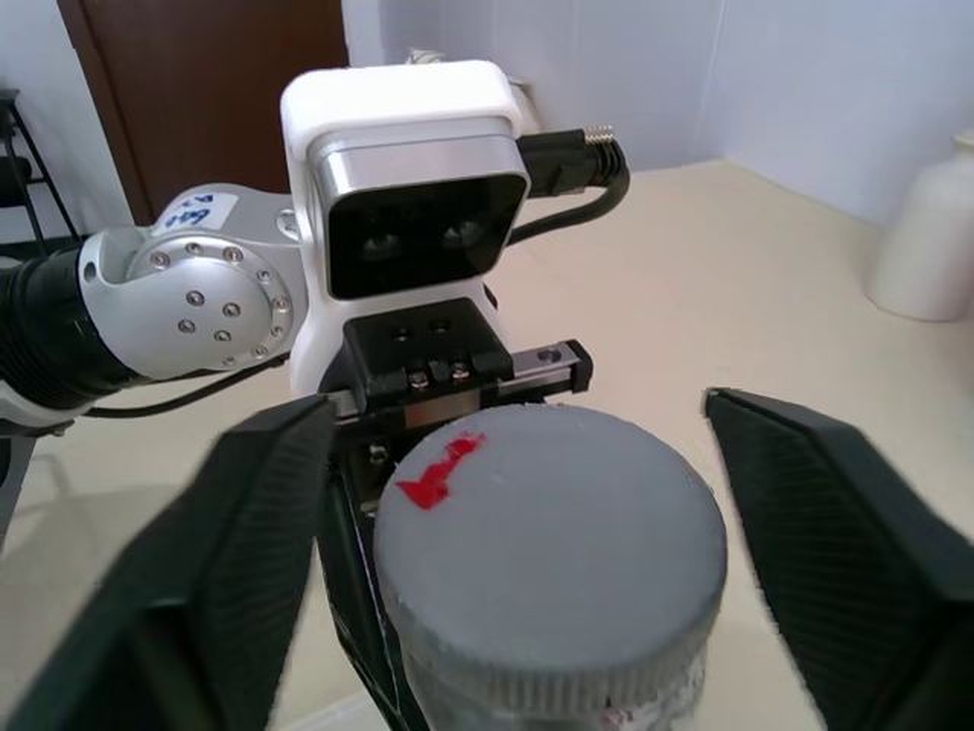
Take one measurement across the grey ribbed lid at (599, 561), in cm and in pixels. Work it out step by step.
Actual span ≈ 4.6 cm
Edges: (376, 561), (725, 561)
Span in the image = 725 - 376 = 349 px
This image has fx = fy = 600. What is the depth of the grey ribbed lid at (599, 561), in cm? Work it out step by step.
Distance from the camera = focal length × actual span / span in the image = 600 × 4.6 / 349 = 7.9 cm
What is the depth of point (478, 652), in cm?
6.8
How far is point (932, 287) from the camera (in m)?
0.479
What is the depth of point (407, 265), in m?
0.137
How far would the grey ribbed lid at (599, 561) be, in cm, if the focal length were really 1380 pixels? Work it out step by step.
Distance from the camera = focal length × actual span / span in the image = 1380 × 4.6 / 349 = 18.2 cm
